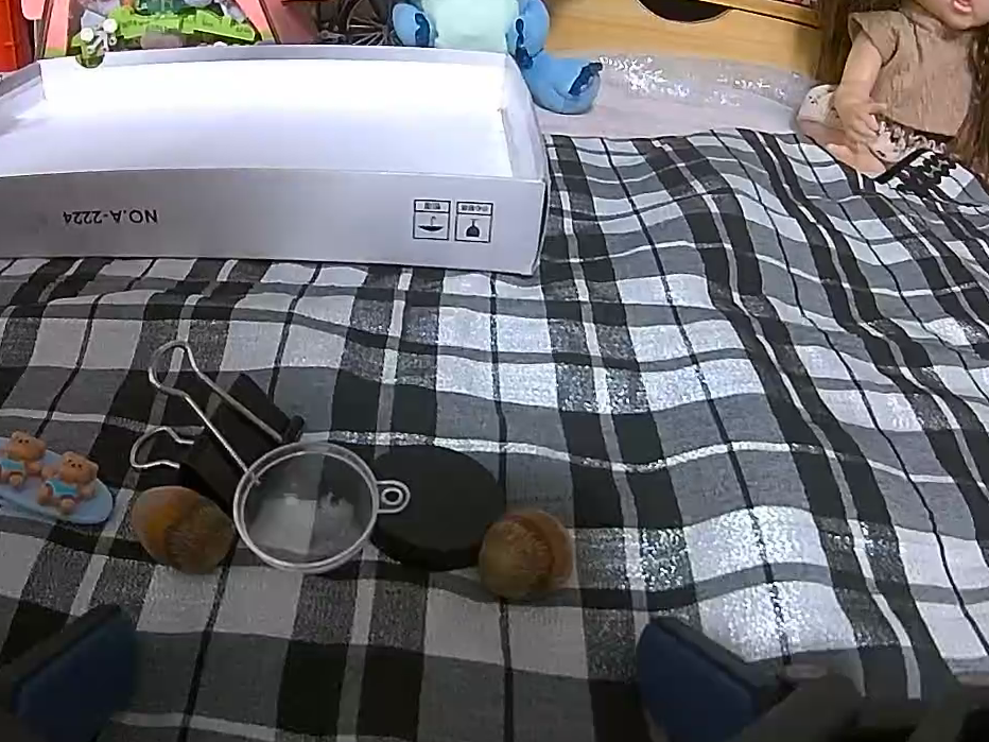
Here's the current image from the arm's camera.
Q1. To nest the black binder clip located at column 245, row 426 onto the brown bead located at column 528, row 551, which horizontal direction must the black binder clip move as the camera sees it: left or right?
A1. right

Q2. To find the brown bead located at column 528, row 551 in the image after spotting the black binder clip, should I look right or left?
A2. right

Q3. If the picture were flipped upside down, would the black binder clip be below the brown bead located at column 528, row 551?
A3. yes

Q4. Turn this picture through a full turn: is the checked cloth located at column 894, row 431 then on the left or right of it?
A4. right

